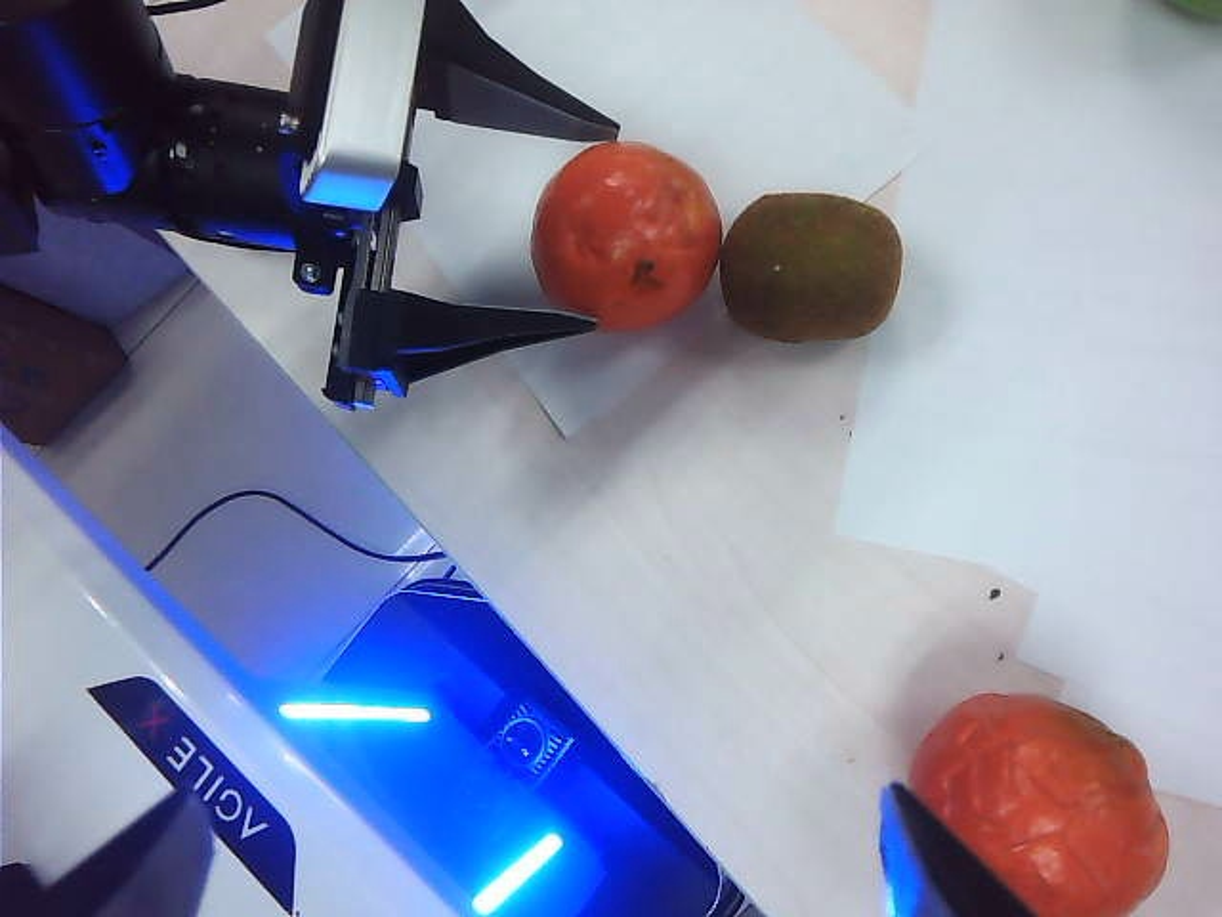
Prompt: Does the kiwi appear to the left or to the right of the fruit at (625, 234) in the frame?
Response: right

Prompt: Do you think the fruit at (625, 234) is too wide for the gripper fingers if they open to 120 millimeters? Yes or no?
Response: no

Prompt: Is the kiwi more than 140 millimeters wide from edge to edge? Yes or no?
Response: no

